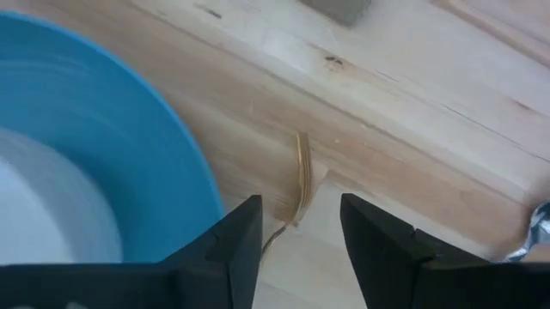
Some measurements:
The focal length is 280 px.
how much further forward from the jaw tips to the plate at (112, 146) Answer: 2.4 inches
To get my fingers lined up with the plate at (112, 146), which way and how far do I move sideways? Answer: left by 4.3 inches
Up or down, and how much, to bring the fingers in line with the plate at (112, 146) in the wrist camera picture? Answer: up by 0.1 inches
